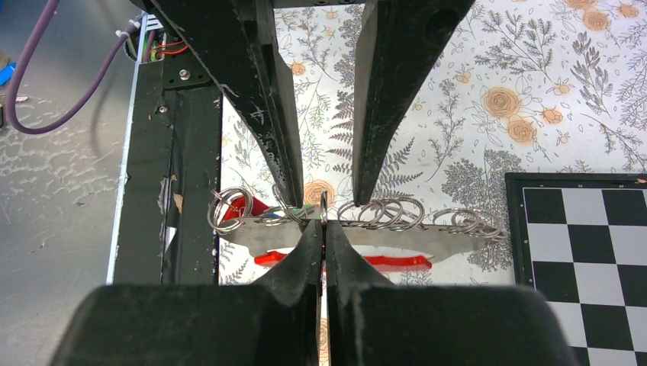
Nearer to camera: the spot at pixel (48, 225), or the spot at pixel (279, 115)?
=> The spot at pixel (279, 115).
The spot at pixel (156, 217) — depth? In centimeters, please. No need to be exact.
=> 38 centimeters.
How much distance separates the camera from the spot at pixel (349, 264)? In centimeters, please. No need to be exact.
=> 9 centimeters.
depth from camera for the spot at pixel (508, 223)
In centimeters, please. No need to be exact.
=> 34 centimeters.
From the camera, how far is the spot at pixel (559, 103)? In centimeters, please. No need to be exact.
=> 37 centimeters.
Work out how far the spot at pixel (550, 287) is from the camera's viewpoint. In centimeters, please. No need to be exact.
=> 30 centimeters.
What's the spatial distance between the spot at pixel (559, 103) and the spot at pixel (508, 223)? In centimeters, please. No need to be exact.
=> 16 centimeters.
